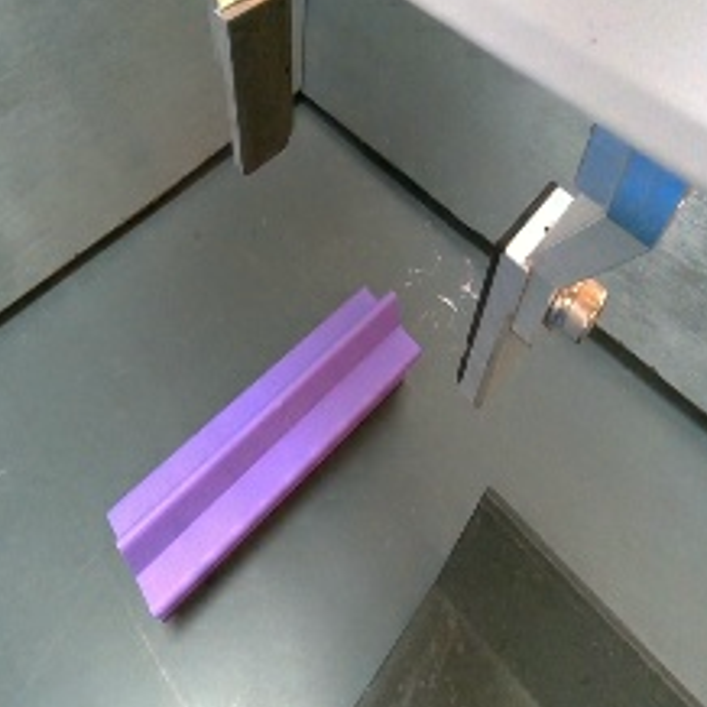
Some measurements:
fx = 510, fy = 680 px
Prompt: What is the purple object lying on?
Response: A grey surface

Prompt: Is the gap between the camera and the point at (89,465) smaller than 50 cm?
Response: yep

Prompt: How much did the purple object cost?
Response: I can't tell its price from the photo.

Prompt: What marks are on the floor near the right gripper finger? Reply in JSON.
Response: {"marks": "white scratches"}

Prompt: Depth of the point at (290,653) from the viewer in cm?
Response: About 21.5 cm from the camera.

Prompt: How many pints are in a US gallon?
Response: 8 pints

Prompt: Is the point at (231,257) or the spot at (647,189) the nearer one?
Response: Going with the spot at (647,189).

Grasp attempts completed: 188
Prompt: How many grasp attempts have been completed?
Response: 188 grasp attempts have been completed.

